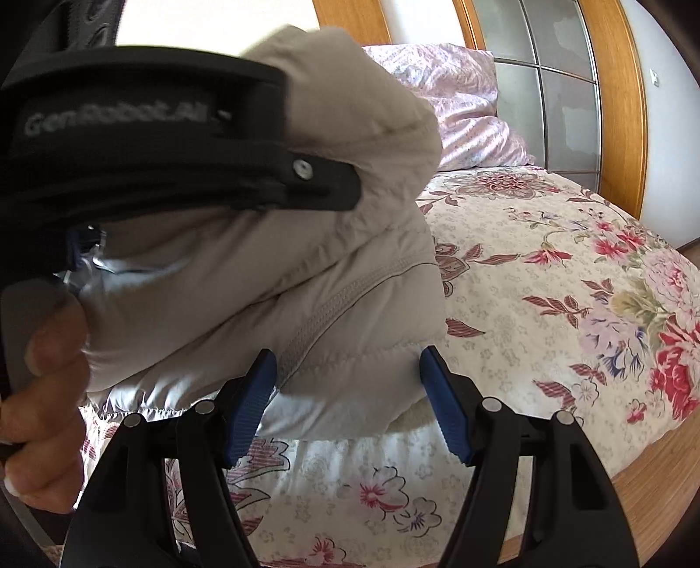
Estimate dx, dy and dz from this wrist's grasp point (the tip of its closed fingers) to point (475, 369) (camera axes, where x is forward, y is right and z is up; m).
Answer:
(0.004, 0.070, -0.012)

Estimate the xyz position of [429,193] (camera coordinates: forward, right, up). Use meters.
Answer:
(0.369, 0.119, 0.134)

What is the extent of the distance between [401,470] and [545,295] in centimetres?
15.6

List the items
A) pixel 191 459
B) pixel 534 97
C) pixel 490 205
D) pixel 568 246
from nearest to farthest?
1. pixel 191 459
2. pixel 568 246
3. pixel 490 205
4. pixel 534 97

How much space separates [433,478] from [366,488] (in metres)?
0.030

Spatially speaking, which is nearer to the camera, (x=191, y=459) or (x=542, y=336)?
(x=191, y=459)

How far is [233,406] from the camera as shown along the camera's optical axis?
0.072 metres

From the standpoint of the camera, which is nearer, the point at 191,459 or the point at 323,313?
the point at 191,459

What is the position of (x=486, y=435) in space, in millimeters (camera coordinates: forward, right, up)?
(61, 39, -43)

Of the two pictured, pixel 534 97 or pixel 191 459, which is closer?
pixel 191 459

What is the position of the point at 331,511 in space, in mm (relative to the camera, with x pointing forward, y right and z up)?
(89, -8, -102)

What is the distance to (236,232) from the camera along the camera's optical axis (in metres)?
0.077

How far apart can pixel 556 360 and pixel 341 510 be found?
141 mm

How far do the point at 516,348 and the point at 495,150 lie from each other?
443mm

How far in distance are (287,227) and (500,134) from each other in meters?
0.533

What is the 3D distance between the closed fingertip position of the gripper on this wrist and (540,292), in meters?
0.150

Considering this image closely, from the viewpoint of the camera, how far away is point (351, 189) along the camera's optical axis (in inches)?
3.30

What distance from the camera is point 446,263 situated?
219mm

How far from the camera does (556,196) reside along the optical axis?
29.6 cm

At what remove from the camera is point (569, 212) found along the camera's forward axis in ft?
0.830

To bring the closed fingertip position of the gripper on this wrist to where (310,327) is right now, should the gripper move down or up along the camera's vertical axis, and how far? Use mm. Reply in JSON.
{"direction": "up", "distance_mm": 19}

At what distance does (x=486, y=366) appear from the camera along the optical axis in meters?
0.134

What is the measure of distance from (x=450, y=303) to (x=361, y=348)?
0.099 metres

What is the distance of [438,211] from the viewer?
1.012ft

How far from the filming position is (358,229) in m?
0.100

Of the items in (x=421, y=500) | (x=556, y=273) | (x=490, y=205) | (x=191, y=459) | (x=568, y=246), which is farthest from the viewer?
(x=490, y=205)

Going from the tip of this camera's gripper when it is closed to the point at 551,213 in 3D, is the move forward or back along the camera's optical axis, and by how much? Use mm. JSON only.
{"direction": "forward", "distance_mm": 129}
